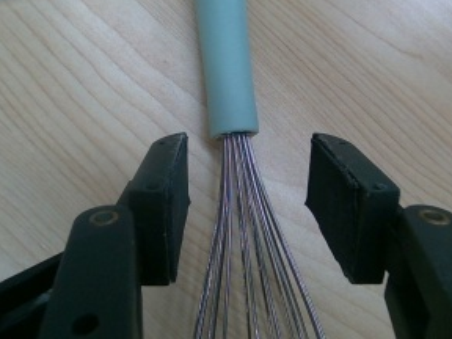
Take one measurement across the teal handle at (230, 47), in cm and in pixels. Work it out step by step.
Real size ≈ 2.2 cm
Endpoints: (201, 50), (248, 46)
Size in the image = √((248 − 201)² + (50 − 46)²) = 47 px
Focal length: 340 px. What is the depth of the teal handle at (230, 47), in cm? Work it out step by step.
Distance from the camera = focal length × real size ÷ size in the image = 340 × 2.2 ÷ 47 = 15.9 cm
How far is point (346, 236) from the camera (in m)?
0.081
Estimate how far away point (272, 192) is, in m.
0.171
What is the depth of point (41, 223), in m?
0.151
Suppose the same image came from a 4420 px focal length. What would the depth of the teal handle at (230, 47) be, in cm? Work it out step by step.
Distance from the camera = focal length × real size ÷ size in the image = 4420 × 2.2 ÷ 47 = 206.9 cm
